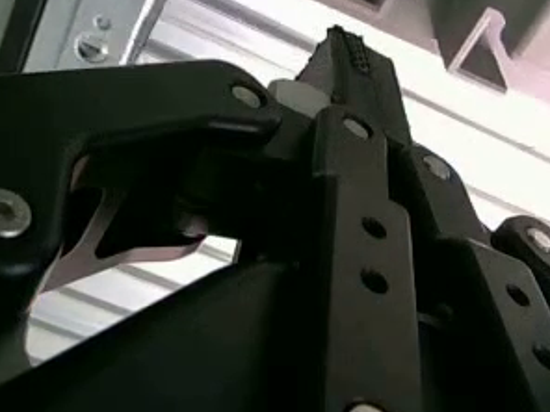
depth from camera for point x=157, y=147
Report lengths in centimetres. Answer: About 10.3 cm.
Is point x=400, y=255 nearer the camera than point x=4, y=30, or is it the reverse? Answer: Point x=400, y=255 sits closer.
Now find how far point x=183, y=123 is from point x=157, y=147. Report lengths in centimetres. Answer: Straight line: 0.5 cm.
